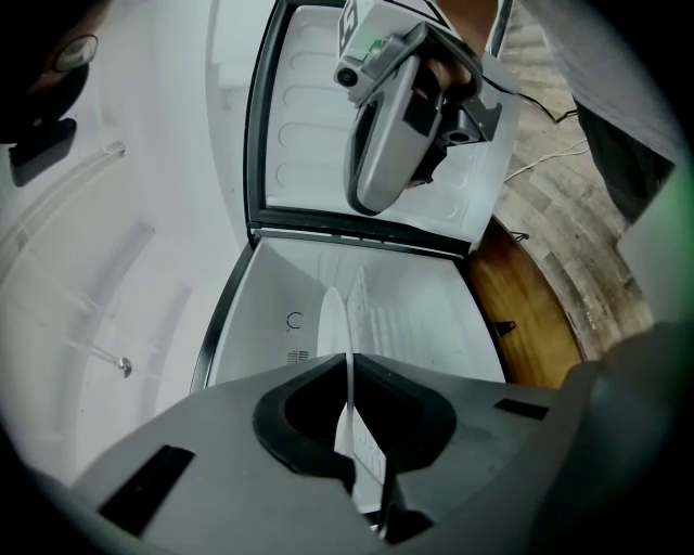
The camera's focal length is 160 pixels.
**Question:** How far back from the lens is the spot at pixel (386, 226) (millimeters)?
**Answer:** 305 millimeters

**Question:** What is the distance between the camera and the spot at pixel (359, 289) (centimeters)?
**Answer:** 40.2 centimeters

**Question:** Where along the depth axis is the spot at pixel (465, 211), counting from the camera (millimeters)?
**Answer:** 306 millimeters

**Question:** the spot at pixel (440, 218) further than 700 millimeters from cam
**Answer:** Nope

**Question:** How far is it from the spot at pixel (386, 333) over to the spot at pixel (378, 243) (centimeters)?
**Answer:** 29.9 centimeters

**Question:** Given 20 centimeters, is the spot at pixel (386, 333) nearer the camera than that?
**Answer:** Nope

